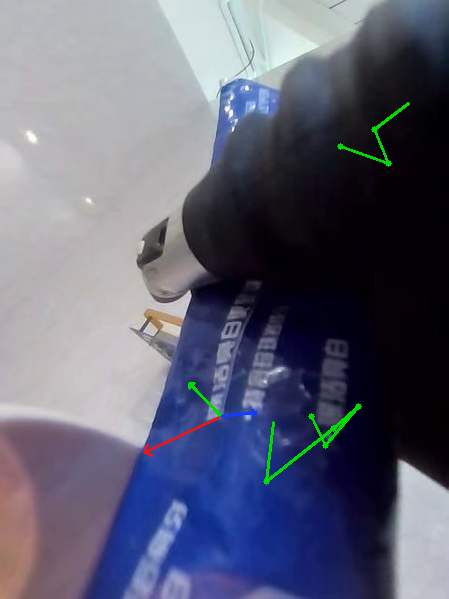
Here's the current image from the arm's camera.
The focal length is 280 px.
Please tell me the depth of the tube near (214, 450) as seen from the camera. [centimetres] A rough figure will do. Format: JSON {"result_cm": 6}
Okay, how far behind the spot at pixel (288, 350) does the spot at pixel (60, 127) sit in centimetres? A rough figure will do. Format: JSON {"result_cm": 61}
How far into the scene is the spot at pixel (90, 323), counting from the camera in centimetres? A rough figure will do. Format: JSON {"result_cm": 73}
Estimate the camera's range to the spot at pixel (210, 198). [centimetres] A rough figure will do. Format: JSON {"result_cm": 7}
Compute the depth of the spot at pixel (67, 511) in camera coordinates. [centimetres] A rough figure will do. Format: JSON {"result_cm": 11}
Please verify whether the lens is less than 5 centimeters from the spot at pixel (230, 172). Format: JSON {"result": false}
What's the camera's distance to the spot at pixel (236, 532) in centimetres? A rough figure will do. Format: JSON {"result_cm": 5}
